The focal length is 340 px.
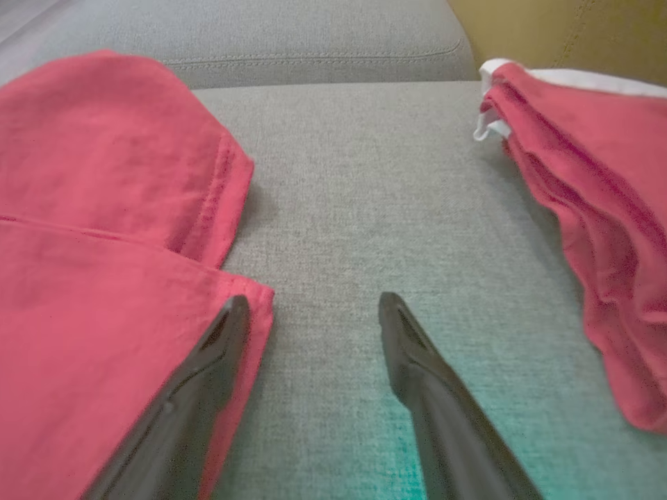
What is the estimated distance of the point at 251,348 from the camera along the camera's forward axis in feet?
0.340

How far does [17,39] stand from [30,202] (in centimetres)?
193.1

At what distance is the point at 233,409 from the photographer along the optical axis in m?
0.095

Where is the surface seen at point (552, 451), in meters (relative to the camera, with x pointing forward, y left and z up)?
(0.094, -0.061, -0.056)

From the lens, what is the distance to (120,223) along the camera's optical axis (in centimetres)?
11.8

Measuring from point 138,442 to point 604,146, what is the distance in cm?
15.5

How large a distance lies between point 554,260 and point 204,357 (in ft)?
0.430

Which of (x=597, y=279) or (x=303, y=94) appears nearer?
(x=597, y=279)

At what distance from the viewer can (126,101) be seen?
13.9cm

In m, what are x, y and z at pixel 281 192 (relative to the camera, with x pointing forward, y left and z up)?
(0.158, 0.024, 0.026)

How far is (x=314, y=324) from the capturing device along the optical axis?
0.114m

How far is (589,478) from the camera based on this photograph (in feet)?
0.294

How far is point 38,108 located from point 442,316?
18.0 centimetres

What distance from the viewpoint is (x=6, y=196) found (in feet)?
0.409

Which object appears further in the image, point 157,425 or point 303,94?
point 303,94

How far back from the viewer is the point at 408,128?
0.651 ft

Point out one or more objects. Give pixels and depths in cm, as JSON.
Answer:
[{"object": "garment", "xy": [37, 278], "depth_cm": 10.3}]

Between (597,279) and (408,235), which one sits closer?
(597,279)
